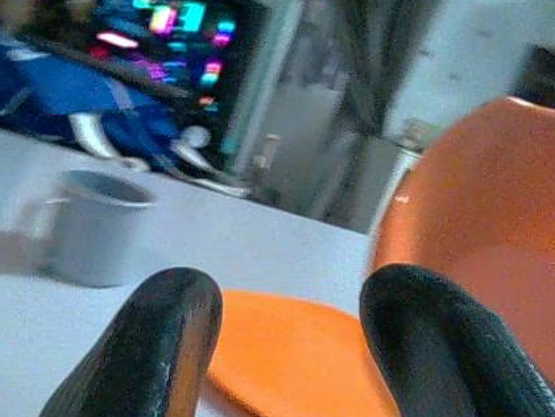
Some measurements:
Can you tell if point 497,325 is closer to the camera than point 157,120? Yes
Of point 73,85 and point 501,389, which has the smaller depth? Point 501,389, it seems.
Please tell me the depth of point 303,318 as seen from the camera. The depth is 49.0 centimeters.
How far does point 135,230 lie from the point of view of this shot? It's about 41.8 centimeters away.
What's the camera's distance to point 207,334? Its depth is about 9.3 centimeters.
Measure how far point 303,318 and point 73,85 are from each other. About 58.9 centimeters, straight-line.
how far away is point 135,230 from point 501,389 Around 38.0 centimeters.
